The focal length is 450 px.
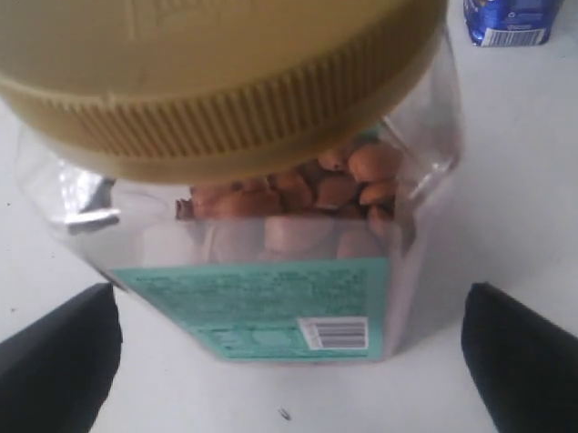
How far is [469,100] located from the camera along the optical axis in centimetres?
25.0

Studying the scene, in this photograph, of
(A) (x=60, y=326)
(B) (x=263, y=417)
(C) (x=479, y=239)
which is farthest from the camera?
(C) (x=479, y=239)

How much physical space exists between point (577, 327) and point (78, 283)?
0.224m

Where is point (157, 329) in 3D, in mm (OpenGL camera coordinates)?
(-60, -52, -208)

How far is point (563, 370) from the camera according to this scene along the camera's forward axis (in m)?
0.081

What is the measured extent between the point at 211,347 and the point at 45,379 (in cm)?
7.5

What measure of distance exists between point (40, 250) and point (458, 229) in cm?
21.3

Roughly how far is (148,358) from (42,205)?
0.114 meters

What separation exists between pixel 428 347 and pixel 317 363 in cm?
4.6

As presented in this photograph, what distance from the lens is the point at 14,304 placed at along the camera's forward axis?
0.741 feet

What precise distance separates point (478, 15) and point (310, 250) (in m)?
0.230

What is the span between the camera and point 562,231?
0.664ft

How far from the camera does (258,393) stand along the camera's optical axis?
0.616 ft

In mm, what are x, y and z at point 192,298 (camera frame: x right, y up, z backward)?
(-24, -20, -112)

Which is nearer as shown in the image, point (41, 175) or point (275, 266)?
point (275, 266)

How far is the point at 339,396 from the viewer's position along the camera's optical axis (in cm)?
18.3

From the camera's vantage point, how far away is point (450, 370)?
18.2 centimetres

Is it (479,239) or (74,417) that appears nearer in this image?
(74,417)

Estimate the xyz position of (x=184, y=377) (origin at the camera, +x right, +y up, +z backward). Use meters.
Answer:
(-0.045, -0.069, -0.195)

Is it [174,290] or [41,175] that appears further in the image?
[41,175]

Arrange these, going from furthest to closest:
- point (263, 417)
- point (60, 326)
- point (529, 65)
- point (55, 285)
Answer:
point (529, 65), point (55, 285), point (263, 417), point (60, 326)

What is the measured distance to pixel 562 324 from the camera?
0.600ft

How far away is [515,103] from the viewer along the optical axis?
24.3 cm
